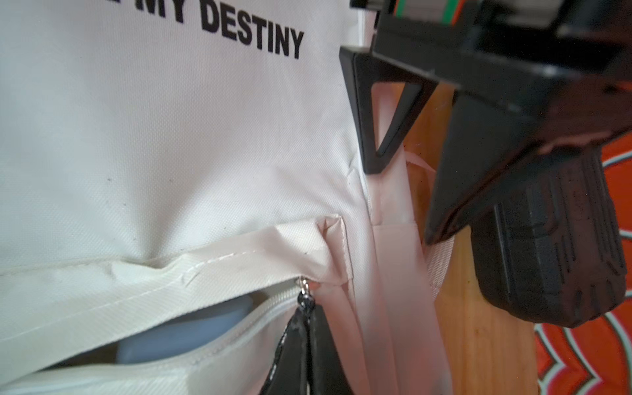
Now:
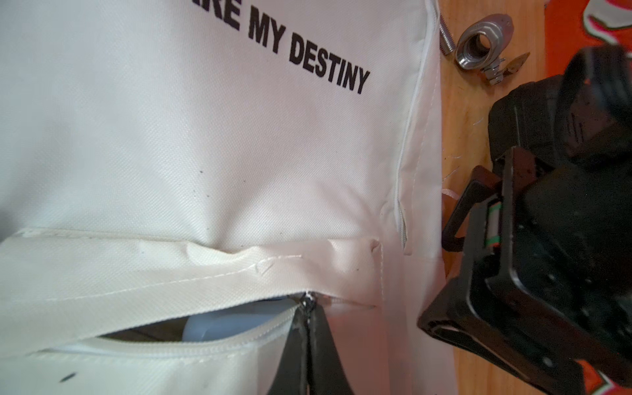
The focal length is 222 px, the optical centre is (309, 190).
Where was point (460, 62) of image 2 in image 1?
hidden
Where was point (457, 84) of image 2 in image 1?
hidden
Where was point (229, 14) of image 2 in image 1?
out of view
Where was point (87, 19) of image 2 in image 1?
out of view
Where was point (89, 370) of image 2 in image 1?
out of view
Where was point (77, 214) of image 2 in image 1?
out of view
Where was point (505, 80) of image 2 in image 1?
hidden
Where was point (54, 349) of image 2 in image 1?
out of view
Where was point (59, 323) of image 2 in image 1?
out of view
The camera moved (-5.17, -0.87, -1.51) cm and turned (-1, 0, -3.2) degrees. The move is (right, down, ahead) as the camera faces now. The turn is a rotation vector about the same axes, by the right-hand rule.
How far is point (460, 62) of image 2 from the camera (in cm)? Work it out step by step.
Match in image 1: hidden, so can't triangulate
Estimated depth ≈ 27.0 cm
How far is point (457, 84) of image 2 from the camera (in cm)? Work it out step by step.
Match in image 1: hidden, so can't triangulate
Estimated depth ≈ 27.3 cm
